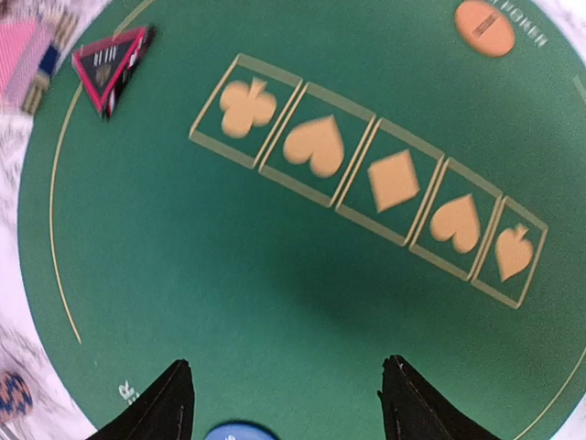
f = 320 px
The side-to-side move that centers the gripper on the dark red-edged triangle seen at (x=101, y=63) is twelve centimetres to the left.
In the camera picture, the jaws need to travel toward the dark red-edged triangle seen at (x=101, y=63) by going up.
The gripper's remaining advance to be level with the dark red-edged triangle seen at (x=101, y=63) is thirteen centimetres.
